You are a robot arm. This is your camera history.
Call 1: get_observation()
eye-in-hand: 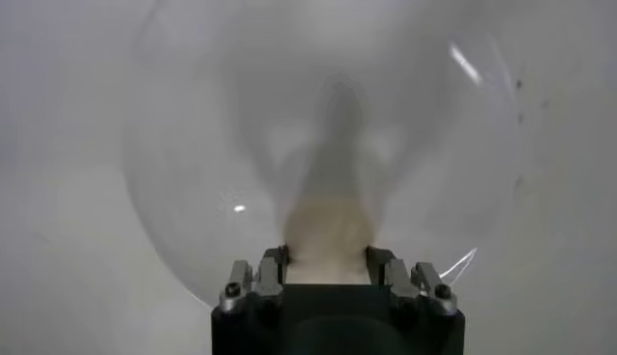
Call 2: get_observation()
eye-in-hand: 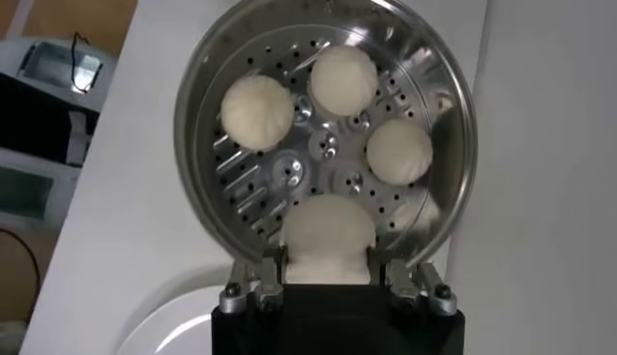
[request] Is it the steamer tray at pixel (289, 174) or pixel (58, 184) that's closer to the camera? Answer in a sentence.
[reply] Between the steamer tray at pixel (289, 174) and pixel (58, 184), the one closer to the camera is the steamer tray at pixel (289, 174).
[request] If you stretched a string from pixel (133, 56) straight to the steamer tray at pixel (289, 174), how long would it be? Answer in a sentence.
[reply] Measured point to point, pixel (133, 56) and the steamer tray at pixel (289, 174) are 33.6 cm apart.
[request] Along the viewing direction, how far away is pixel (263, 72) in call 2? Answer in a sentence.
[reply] The picture puts pixel (263, 72) in call 2 at a depth of 35.6 cm.
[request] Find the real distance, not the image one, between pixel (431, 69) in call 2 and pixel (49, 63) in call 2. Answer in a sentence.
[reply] A string stretched from pixel (431, 69) in call 2 to pixel (49, 63) in call 2 would measure 113.9 cm.
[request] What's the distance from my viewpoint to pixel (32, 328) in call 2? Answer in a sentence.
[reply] By my estimate, pixel (32, 328) in call 2 is 42.4 cm from the camera.
